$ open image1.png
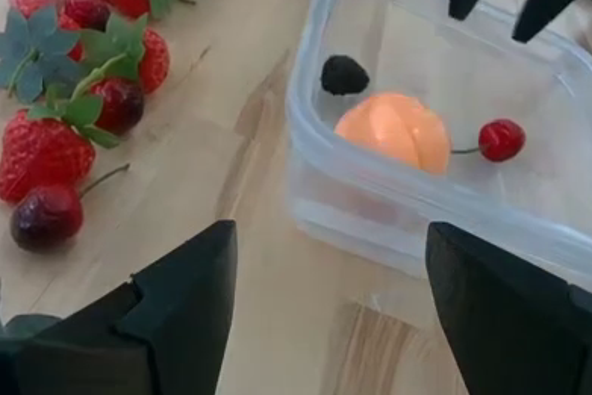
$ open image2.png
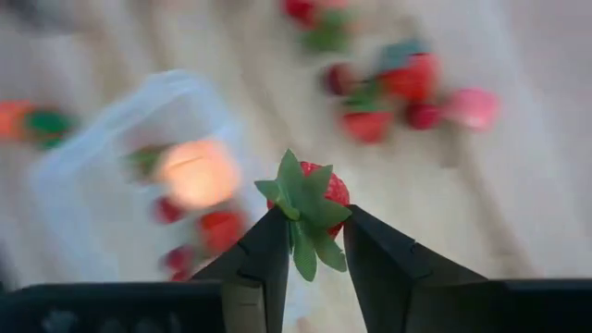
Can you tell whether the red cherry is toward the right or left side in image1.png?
right

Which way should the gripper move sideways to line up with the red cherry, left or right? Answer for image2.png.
left

